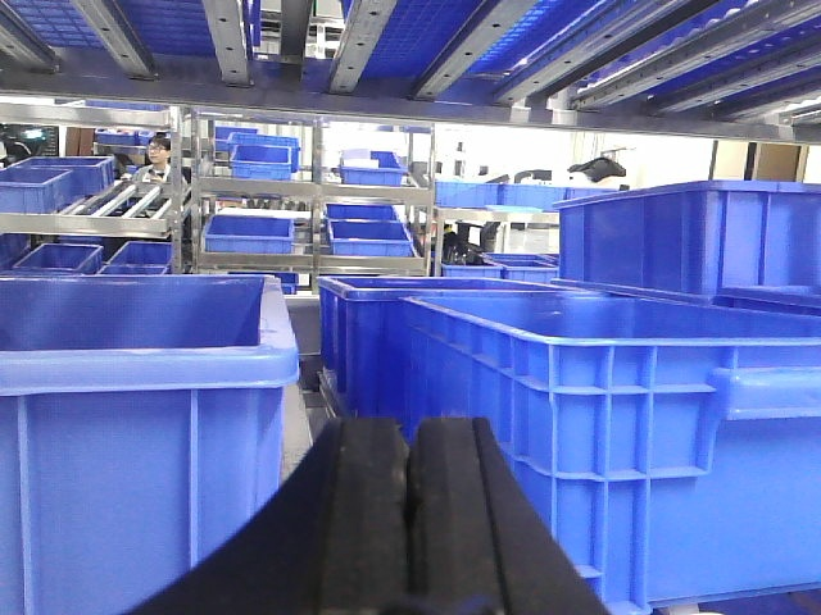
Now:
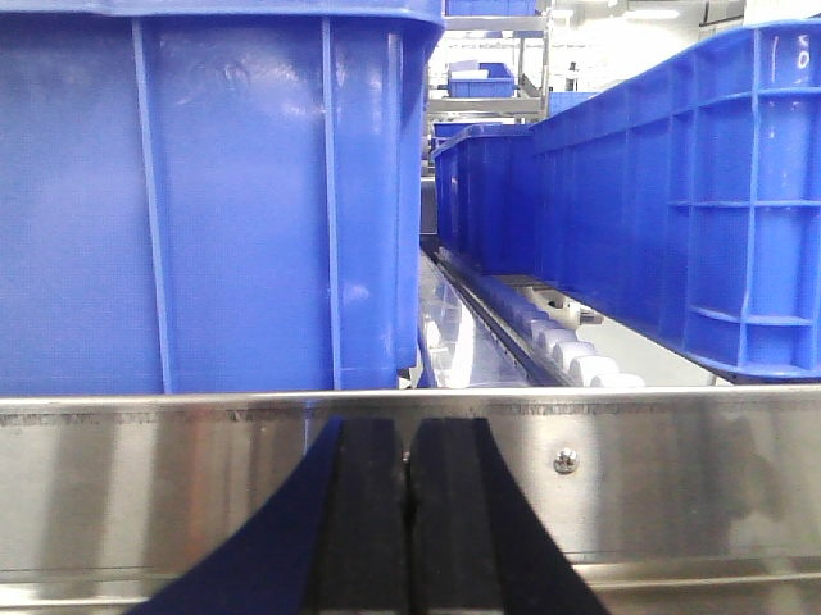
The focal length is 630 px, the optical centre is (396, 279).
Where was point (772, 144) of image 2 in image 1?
[567, 428]
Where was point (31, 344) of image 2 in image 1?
out of view
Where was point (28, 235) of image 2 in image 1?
out of view
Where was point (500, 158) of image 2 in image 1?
[376, 316]
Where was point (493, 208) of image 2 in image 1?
[370, 361]
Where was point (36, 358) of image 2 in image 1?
out of view
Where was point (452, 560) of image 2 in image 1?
on the gripper
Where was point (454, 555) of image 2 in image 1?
on the gripper
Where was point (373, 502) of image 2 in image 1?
on the gripper
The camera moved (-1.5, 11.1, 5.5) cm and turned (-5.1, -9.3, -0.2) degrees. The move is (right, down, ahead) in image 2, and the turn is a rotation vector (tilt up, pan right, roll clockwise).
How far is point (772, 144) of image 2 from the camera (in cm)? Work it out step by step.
Match in image 1: (567, 428)
Lens distortion: small
Corrected for the turn = (567, 428) rotated by (5.1, 9.3, 0.2) degrees = (678, 378)
Parallax in y = 378 − 144 = 234 px
Pixels from centre = 378 − 279 = 99 px
Depth = (focal length × move down − pixels from centre × move ahead) / parallax = (630 × 11.1 − 99 × 5.5) / 234 = (6993 − 544.5) / 234 = 6448.5 / 234 = 27.6 cm
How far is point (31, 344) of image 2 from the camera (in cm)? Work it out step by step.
Match in image 1: out of view, so can't triangulate
Estimated depth ≈ 24.0 cm
